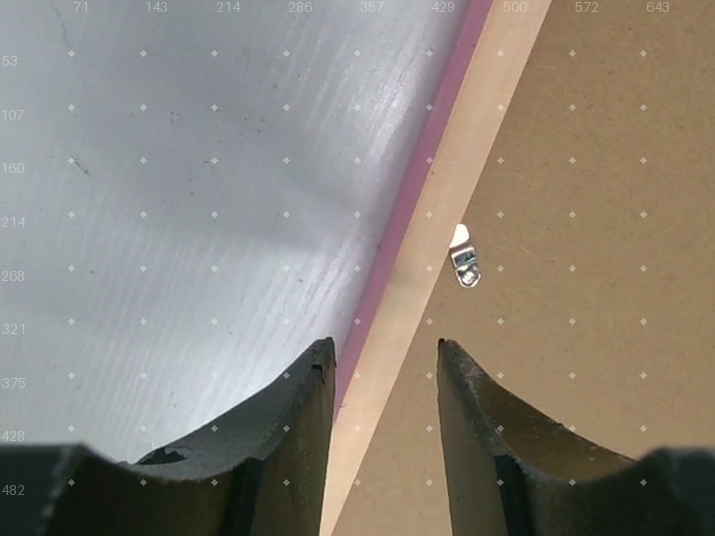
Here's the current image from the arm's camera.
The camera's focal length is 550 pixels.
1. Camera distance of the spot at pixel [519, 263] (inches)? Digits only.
7.2
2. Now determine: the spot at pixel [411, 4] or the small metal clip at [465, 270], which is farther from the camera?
small metal clip at [465, 270]
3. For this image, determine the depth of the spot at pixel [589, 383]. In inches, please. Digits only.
8.2
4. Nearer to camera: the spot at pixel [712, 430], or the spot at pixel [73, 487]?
spot at pixel [73, 487]
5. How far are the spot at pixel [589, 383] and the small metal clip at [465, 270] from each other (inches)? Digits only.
3.1
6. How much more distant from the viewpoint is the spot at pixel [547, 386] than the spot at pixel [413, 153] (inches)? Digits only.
1.8
